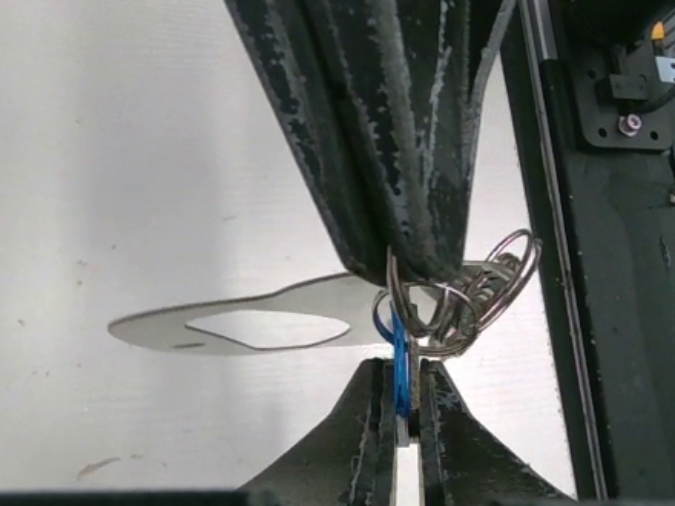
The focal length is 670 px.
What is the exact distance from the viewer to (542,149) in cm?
40.5

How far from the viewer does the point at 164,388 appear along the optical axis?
0.309 m

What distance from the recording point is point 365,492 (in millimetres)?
75

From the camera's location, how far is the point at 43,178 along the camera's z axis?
0.324 m

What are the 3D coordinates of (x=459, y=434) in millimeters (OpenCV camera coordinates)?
(18, 27, 95)

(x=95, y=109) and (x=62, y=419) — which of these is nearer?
(x=62, y=419)

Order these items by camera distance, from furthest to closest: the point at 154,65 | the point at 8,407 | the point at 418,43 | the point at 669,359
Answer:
the point at 669,359
the point at 154,65
the point at 8,407
the point at 418,43

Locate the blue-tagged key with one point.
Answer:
(395, 365)

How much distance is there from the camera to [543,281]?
1.232 feet

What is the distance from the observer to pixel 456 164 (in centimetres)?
9.2

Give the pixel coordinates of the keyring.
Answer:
(149, 328)

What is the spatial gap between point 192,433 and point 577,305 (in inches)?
8.84

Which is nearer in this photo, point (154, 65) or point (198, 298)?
point (198, 298)

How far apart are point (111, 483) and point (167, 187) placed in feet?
0.453

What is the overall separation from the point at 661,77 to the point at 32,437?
1.397 feet

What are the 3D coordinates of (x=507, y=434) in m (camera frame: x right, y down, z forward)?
(0.089, 0.096, 0.338)

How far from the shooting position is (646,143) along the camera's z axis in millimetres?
406

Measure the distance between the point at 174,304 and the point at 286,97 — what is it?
253 millimetres

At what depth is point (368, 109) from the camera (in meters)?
0.078
